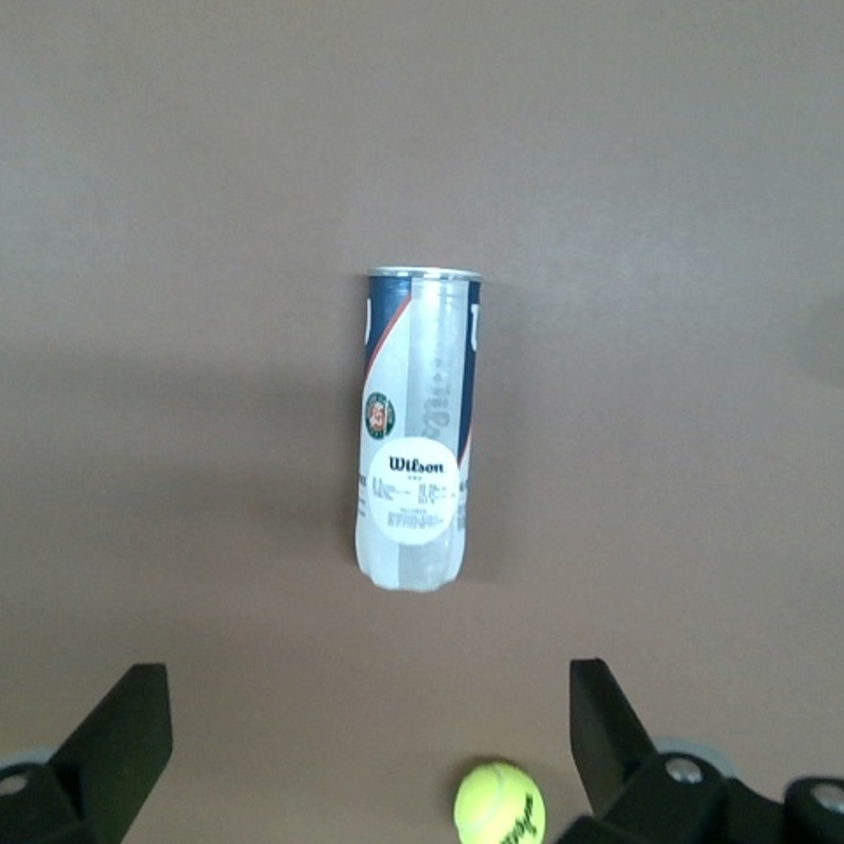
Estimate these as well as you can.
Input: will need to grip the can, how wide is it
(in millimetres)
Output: About 70 mm, judging by the image.
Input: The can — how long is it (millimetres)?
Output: That's around 205 mm.
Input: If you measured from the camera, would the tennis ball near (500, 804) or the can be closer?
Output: Pretty sure it's the can.
